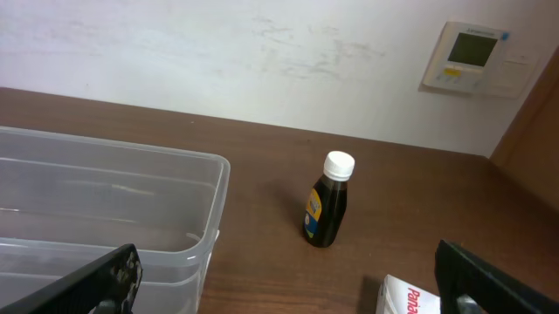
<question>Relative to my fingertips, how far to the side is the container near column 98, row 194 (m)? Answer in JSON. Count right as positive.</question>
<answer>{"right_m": -0.189}</answer>
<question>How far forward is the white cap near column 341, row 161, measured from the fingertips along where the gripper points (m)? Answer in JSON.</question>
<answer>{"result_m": 0.194}</answer>
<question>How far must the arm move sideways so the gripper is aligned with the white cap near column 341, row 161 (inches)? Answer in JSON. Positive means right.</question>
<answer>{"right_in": 2.6}</answer>
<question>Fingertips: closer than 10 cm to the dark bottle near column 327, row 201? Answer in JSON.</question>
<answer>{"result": false}</answer>
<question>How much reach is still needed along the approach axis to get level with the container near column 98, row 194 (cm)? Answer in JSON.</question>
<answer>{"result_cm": 17.9}</answer>
